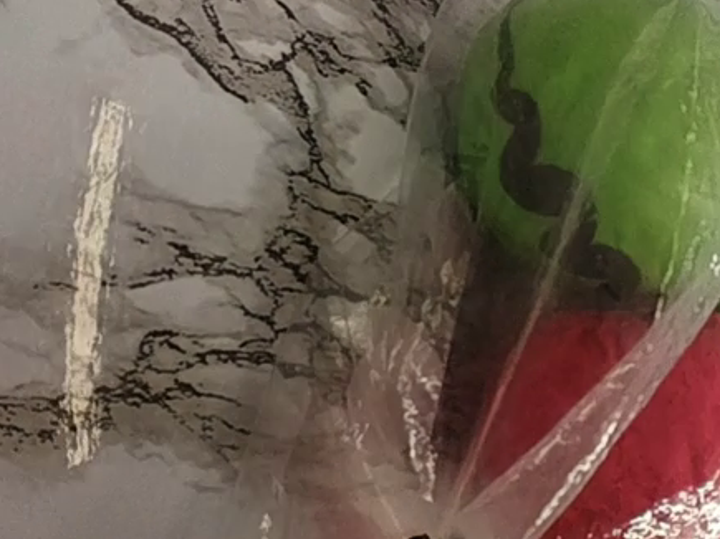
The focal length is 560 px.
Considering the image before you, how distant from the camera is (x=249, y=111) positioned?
4.03 inches

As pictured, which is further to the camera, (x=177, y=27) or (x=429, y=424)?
(x=429, y=424)

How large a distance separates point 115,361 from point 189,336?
0.014 meters

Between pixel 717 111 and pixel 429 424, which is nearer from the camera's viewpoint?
pixel 717 111

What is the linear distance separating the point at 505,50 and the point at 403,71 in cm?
2.9

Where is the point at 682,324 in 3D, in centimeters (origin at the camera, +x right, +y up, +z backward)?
(6.0, -1.0, -9.1)

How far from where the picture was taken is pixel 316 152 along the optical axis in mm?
112

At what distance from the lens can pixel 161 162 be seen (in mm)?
91

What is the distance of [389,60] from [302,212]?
4.6 cm

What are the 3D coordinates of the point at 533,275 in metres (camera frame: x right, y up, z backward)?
(0.033, -0.001, -0.103)

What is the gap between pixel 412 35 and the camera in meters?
0.132

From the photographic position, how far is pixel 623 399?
91mm

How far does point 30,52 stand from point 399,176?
3.23 inches

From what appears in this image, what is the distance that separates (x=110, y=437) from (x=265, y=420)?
30mm

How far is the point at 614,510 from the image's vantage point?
3.53 inches

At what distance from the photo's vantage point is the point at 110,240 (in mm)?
85

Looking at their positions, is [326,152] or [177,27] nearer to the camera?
[177,27]

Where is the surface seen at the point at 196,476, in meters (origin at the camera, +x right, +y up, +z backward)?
(-0.029, -0.036, -0.091)

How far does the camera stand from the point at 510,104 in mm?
105

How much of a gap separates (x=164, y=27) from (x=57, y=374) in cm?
6.2

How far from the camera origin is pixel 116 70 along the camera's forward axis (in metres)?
0.086
